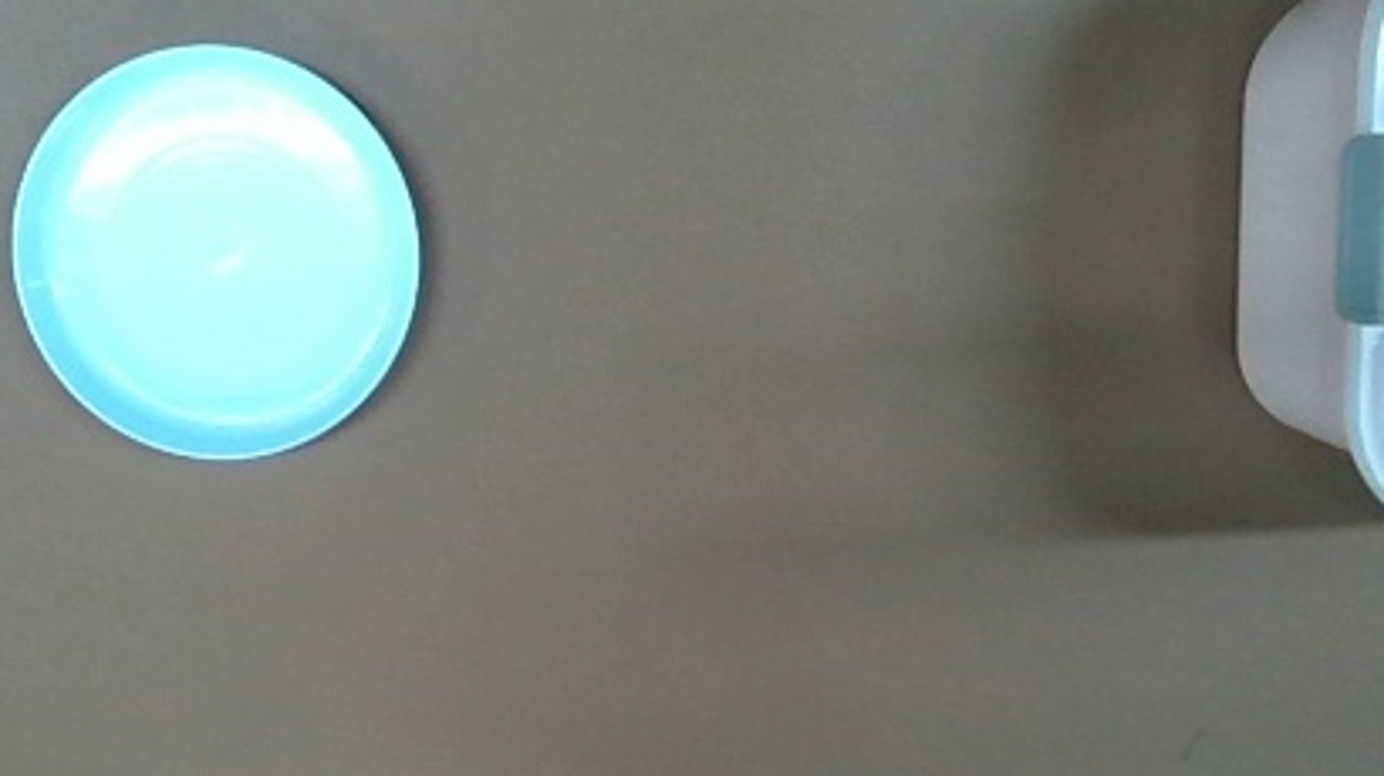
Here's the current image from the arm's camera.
- If the blue plate at (217, 247) is the target, which direction of camera turn would correct the aim, right or left?
- Left.
- Suppose the blue plate at (217, 247) moved straight down the image without any sideways drift. Would it end up in the left half of the frame?
- Yes.
